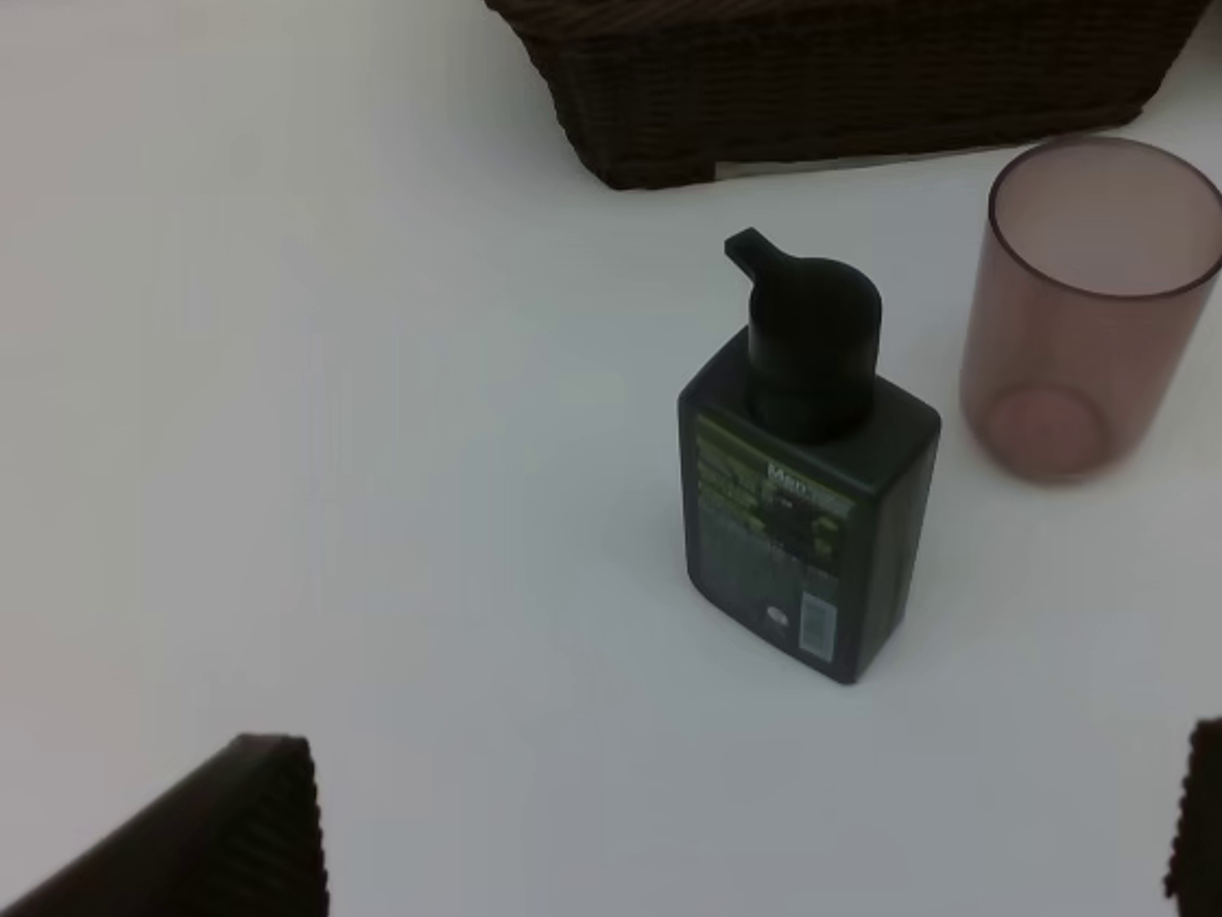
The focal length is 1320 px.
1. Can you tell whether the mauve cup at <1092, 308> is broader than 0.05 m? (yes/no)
yes
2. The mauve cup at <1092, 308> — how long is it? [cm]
The longest measurement of the mauve cup at <1092, 308> is around 11.2 cm.
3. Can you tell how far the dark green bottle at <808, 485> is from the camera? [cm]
The z-distance from the camera to the dark green bottle at <808, 485> is 32.8 cm.
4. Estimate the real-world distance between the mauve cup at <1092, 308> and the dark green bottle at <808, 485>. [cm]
The estimated distance from the dark green bottle at <808, 485> to the mauve cup at <1092, 308> is 9.9 cm.
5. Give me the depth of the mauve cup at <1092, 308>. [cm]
The mauve cup at <1092, 308> is at a depth of 36.2 cm.
